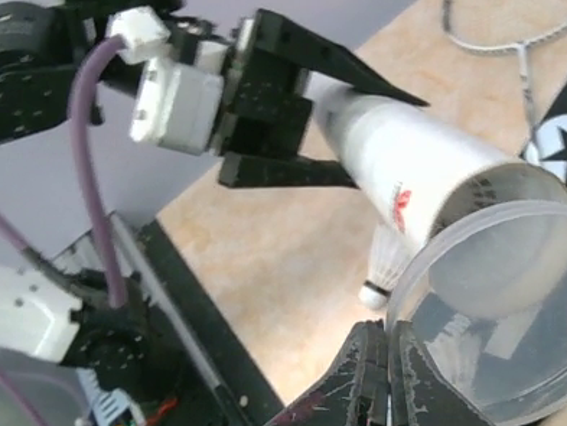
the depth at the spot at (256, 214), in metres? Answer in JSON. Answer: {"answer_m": 0.779}
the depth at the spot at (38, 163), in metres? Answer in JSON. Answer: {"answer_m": 0.841}
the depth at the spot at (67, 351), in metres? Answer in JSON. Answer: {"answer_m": 0.564}
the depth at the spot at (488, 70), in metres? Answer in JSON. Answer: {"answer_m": 0.733}
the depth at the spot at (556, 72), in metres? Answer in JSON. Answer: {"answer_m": 0.676}
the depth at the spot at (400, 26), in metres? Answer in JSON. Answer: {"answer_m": 0.868}
